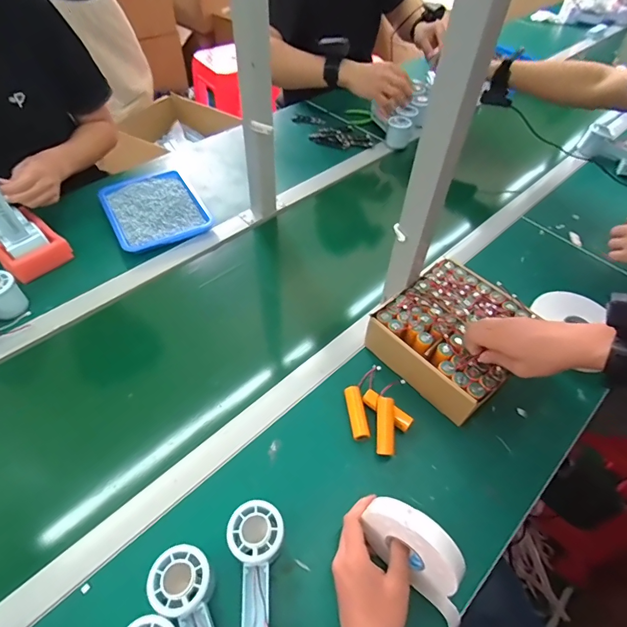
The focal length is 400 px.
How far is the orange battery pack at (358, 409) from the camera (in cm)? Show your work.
Endpoints: (351, 385), (362, 439)
Physical span ≈ 7.4 cm
Span in pixels = √((362 - 351)² + (439 - 385)²) = 55 px
Distance from the camera = focal length · physical span / span in pixels = 400 · 7.4 / 55 = 53.8 cm
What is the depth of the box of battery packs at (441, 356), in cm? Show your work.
Endpoints: (398, 294), (503, 384)
Physical span ≈ 20.6 cm
Span in pixels = √((503 - 398)² + (384 - 294)²) = 138 px
Distance from the camera = focal length · physical span / span in pixels = 400 · 20.6 / 138 = 59.7 cm
